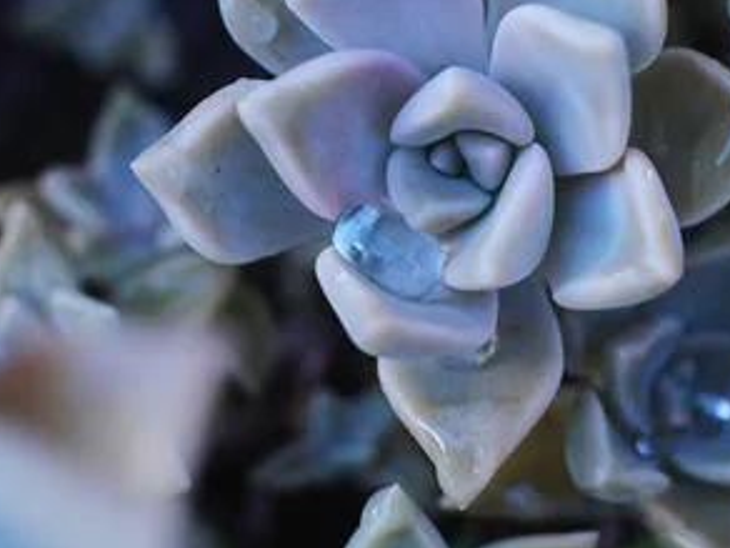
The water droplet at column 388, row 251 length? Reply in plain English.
Taking its longest dimension, the water droplet at column 388, row 251 measures about 1 cm.

